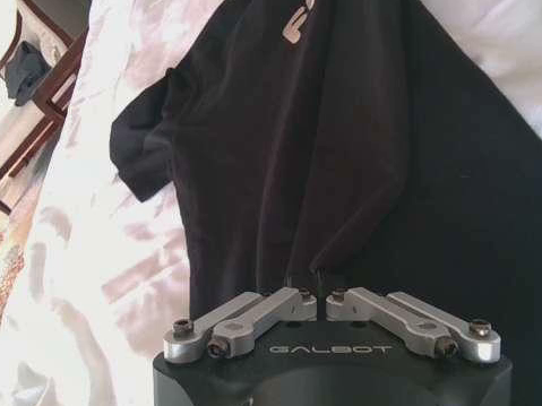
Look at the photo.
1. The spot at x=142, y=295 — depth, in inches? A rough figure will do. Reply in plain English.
Around 16 in.
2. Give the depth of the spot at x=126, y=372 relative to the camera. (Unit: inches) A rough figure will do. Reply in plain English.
The depth is 15 in.
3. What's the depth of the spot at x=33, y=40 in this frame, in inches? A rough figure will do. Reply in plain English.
Its depth is about 125 in.
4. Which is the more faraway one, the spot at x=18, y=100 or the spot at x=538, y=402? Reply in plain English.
The spot at x=18, y=100 is further away.
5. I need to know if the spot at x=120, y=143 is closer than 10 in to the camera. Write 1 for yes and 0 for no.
0
